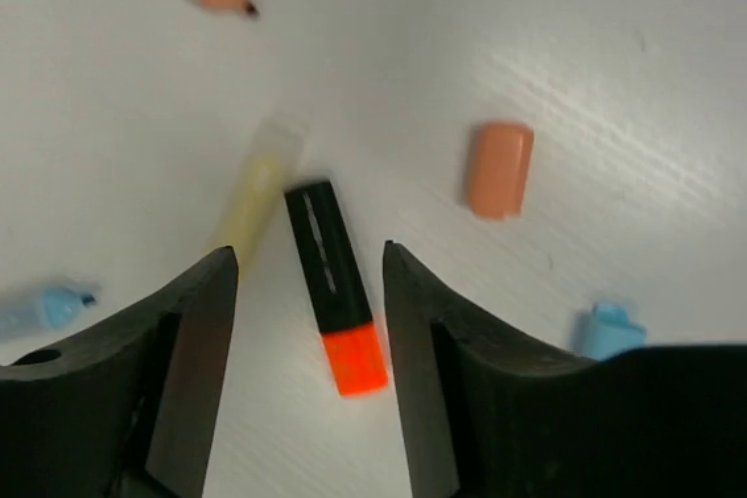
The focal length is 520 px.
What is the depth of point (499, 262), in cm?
24.6
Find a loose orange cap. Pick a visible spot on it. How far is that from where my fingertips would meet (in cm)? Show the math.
Where the fingertips would meet: at (308, 255), depth ≈ 14.9 cm
Loose orange cap: at (500, 169), depth ≈ 22.6 cm
Forward = object depth - fingertip depth = 22.6 - 14.9 = 7.7 cm
Right of the fingertips ≈ 8.1 cm
Down from the fingertips ≈ -2.7 cm
Distance = √(forward² + right² + down²) = √(7.7² + 8.1² + (-2.7)²) = 11.5 cm
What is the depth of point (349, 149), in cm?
25.4
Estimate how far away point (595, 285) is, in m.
0.239
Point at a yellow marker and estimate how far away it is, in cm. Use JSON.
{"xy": [252, 192], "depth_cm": 25.6}
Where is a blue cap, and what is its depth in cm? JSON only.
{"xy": [609, 330], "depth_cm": 22.7}
